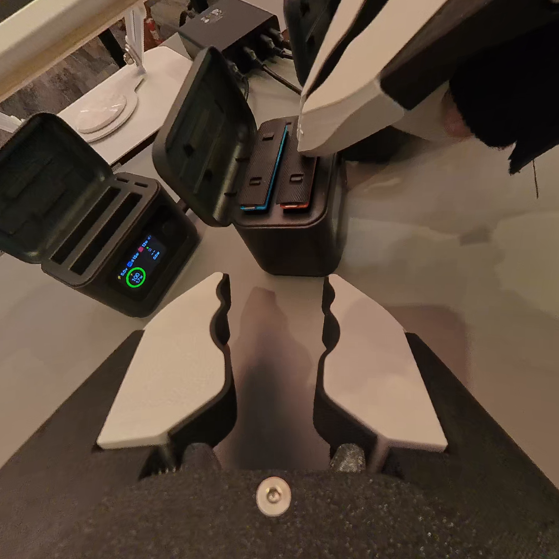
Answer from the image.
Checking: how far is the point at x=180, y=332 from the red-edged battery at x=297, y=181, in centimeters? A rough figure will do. around 8 cm
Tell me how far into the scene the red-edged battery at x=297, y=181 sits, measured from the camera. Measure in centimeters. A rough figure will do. around 13 cm
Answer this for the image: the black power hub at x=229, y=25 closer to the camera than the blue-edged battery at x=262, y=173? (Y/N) N
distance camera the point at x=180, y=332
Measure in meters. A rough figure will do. around 0.09 m
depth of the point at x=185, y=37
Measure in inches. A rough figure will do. around 12 in
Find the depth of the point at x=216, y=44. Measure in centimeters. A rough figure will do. around 28 cm
